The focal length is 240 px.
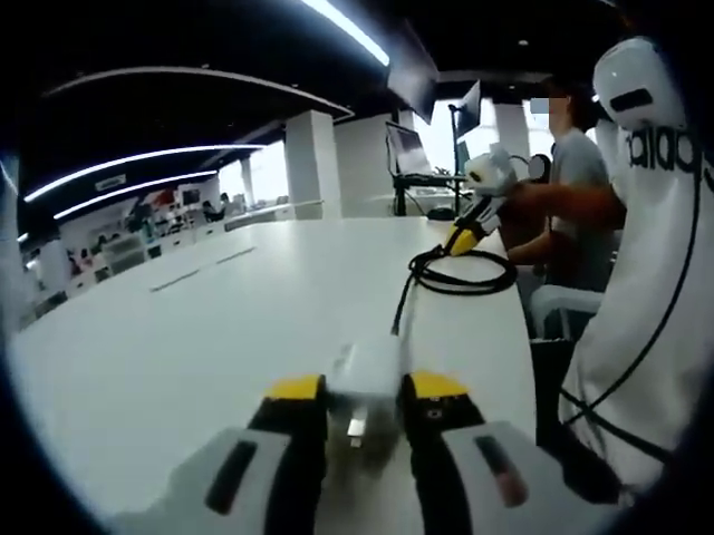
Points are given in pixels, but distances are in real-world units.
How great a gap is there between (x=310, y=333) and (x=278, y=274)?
190 mm

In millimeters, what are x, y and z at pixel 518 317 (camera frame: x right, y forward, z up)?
(144, 176, -46)

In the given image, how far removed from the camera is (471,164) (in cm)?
33.2

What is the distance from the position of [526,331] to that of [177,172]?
7296 millimetres

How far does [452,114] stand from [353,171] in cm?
381.4

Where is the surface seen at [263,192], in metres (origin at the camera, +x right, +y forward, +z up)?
(-2.464, 5.403, 1.891)

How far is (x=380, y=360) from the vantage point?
4.18 inches

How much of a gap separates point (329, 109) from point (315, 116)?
0.42 m

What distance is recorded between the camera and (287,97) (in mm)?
3174

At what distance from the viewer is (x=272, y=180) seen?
5.22 meters

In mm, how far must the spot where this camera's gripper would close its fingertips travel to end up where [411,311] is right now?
105

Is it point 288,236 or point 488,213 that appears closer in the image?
point 488,213

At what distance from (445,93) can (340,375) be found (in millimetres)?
4811

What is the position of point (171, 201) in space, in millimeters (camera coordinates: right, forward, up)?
(-4881, 4396, 1685)

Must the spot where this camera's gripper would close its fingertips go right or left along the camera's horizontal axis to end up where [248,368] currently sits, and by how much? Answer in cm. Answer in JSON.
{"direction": "left", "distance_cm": 8.4}

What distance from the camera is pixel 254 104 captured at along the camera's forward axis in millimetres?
3080

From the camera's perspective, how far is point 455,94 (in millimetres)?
3150

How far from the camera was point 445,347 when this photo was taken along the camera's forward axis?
160 mm

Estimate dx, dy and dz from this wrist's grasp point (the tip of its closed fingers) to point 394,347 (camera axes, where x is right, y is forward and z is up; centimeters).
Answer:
(2.0, -0.8, 0.8)

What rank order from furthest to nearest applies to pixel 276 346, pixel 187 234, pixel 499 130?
pixel 499 130, pixel 187 234, pixel 276 346

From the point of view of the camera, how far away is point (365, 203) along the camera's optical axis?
5.03 m

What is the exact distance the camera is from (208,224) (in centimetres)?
277.1

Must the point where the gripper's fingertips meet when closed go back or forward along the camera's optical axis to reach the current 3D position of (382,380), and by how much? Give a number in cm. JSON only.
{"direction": "back", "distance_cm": 3.1}

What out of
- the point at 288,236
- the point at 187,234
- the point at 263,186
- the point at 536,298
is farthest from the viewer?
the point at 263,186

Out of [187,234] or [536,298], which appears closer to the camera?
[536,298]

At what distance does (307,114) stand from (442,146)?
2.69 m

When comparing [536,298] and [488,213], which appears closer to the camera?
[488,213]
